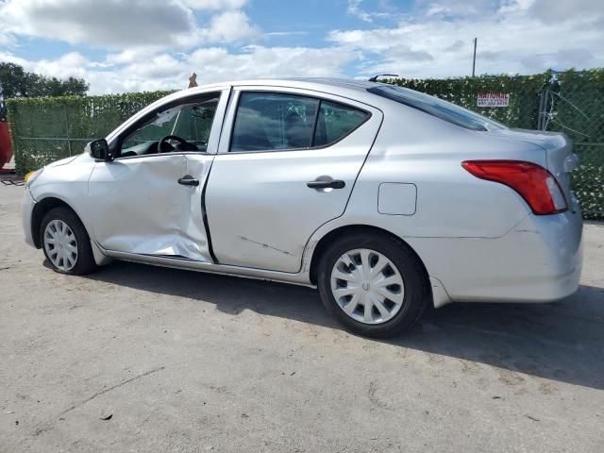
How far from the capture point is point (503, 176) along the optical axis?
9.27 feet

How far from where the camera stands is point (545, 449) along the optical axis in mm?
2256

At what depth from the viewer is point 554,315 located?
3.78 metres

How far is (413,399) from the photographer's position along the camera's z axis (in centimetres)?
268

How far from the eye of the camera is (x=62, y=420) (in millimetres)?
2514

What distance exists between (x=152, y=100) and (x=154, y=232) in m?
7.60

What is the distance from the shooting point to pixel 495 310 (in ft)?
12.7

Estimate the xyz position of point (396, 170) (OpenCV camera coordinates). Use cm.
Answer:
(59, -35, 308)

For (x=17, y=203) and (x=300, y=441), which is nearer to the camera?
(x=300, y=441)

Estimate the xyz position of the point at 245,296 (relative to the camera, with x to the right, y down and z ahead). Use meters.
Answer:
(-0.48, 0.60, 4.21)

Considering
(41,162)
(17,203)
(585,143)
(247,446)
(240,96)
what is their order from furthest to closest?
(41,162) → (17,203) → (585,143) → (240,96) → (247,446)

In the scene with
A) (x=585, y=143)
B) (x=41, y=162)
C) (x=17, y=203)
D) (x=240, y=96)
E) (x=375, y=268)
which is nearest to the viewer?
(x=375, y=268)

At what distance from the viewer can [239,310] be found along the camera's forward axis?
3928 mm

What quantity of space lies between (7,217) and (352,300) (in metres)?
6.74

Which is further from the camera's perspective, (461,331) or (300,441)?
(461,331)

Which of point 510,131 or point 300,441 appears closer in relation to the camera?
point 300,441

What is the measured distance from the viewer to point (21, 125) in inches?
503

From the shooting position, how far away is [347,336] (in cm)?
345

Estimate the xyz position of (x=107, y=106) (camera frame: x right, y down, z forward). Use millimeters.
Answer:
(-4540, -2803, 11578)

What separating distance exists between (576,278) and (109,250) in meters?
3.69

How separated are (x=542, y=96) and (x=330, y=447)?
676 centimetres

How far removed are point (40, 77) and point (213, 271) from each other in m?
81.9

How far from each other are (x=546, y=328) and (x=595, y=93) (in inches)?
196
